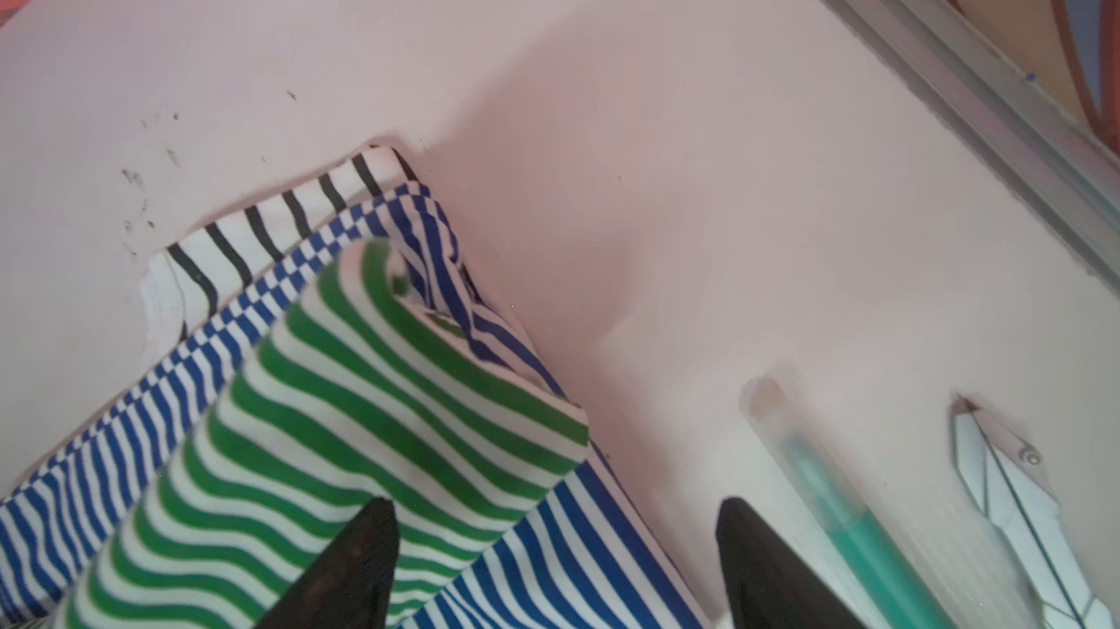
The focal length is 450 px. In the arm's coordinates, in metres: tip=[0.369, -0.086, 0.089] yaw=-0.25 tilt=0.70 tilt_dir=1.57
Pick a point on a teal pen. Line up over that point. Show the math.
Teal pen: at (862, 535)
Spot straight below the gripper: (595, 465)
Offset right in the image: about 0.081 m
Offset up in the image: about -0.015 m
Image right, in the arm's axes = (cos(yaw), sin(yaw)) = (cos(-0.25), sin(-0.25)) = (0.969, -0.247)
Image up, in the arm's axes = (-sin(yaw), cos(yaw)) = (0.247, 0.969)
Move = offset right * image right + offset up * image up = 0.081 * (0.969, -0.247) + (-0.015) * (0.247, 0.969) = (0.075, -0.035) m
Target = tip + move = (0.369, -0.086) + (0.075, -0.035) = (0.444, -0.121) m
Length of the move = sqrt(0.075^2 + (-0.035)^2) = 0.083 m
Lined up before moving (within 0.02 m)? 0.083 >= 0.02, so no
